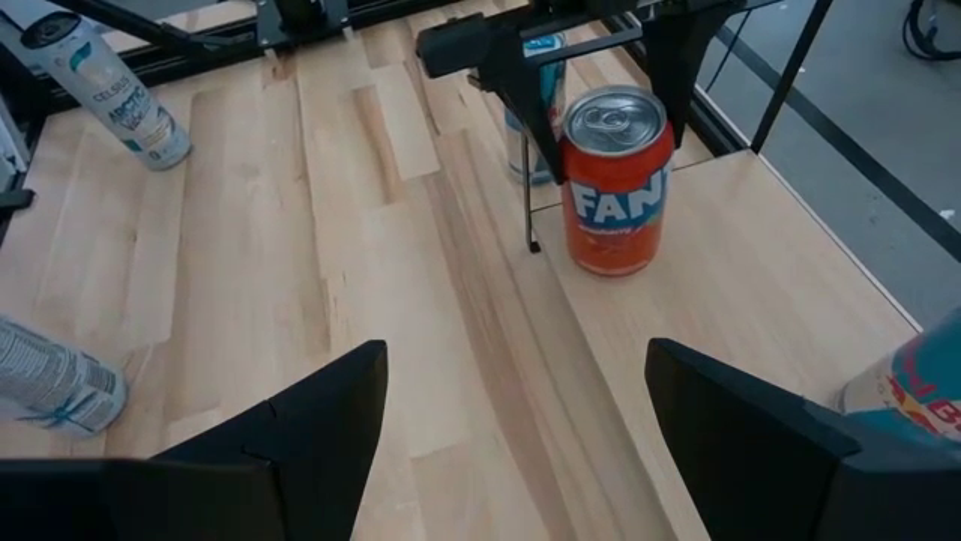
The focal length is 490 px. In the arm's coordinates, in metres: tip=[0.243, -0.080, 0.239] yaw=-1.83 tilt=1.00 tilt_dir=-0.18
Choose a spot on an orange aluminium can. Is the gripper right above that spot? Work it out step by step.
Orange aluminium can: pixel (619, 134)
Where the gripper would land: (539, 530)
Gap right in the image ≈ 0.057 m
Gap up in the image ≈ 0.163 m
Image right, in the arm's axes = (cos(yaw), sin(yaw)) = (cos(-1.83), sin(-1.83)) = (-0.256, -0.967)
Image up, in the arm's axes = (-sin(yaw), cos(yaw)) = (0.967, -0.256)
Move = gap right · image right + gap up · image up = 0.057 · (-0.256, -0.967) + 0.163 · (0.967, -0.256) = (0.143, -0.097) m
New position = tip + move = (0.243, -0.080) + (0.143, -0.097) = (0.386, -0.177) m
Distance to move = √(0.143² + (-0.097)²) = 0.173 m
Lined up (within 0.02 m)? 0.173 ≥ 0.02, so no
